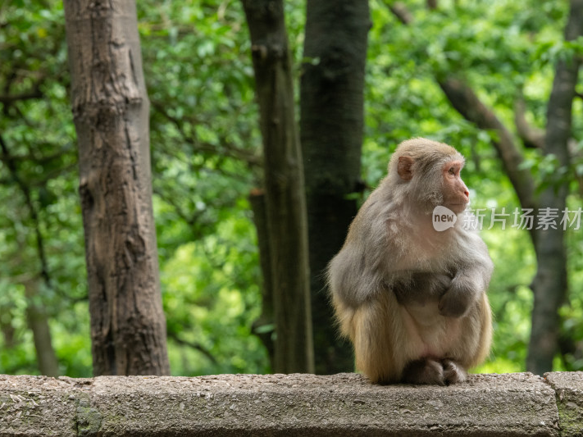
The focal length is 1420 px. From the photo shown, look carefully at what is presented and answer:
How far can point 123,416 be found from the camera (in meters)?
6.18

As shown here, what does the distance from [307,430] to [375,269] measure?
91cm

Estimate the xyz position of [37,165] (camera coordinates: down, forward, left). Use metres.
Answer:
(-0.57, 15.24, 2.73)

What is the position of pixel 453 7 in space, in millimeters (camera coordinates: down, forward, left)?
(-3588, 24214, -2764)

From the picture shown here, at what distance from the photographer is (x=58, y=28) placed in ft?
43.9

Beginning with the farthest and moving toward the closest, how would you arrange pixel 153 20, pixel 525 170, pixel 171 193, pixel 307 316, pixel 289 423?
pixel 525 170 → pixel 171 193 → pixel 153 20 → pixel 307 316 → pixel 289 423

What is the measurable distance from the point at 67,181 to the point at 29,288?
13.2 feet

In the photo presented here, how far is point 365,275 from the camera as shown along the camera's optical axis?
6.74m

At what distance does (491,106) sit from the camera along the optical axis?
25482mm

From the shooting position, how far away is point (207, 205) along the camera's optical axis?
53.8 feet

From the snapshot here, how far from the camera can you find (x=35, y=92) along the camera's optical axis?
1486 centimetres

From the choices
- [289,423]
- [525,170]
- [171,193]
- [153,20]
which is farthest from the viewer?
[525,170]

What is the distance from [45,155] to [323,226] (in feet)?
19.1

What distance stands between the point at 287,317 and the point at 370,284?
2.47 meters

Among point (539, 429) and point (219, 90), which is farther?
point (219, 90)

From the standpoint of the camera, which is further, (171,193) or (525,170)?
(525,170)

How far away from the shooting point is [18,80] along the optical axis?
15.8 m

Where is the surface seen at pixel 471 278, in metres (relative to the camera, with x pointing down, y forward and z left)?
(0.28, 6.64, -0.84)

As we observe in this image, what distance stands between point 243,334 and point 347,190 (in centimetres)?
1004

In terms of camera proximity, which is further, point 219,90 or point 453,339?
point 219,90

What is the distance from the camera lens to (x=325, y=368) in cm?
1035

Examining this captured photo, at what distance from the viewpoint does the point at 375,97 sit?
15496mm

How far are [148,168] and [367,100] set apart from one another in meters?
6.96
